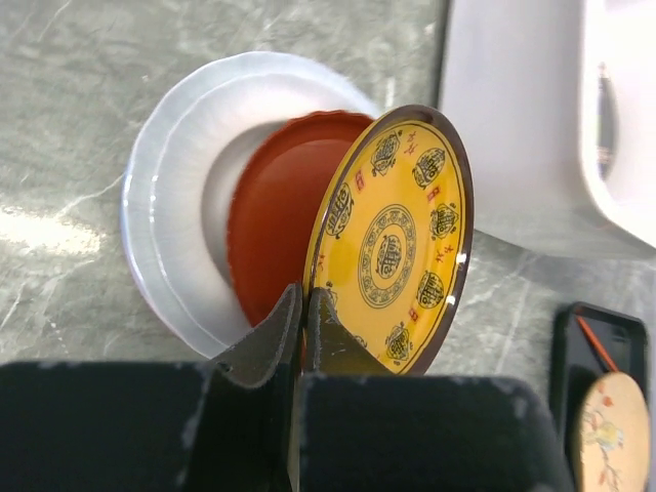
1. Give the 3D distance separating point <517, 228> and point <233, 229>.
~268 millimetres
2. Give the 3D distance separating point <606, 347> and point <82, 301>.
~664 millimetres
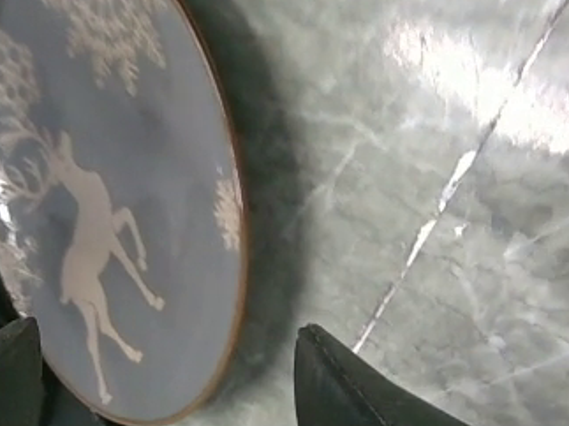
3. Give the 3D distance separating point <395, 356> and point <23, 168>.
~220 millimetres
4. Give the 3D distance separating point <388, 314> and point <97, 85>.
~155 millimetres
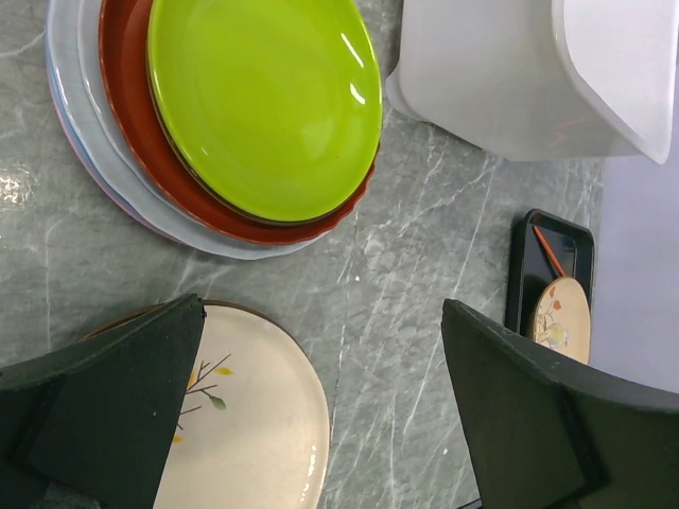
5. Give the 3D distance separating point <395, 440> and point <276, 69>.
~354 millimetres
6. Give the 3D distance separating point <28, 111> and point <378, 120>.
~201 millimetres
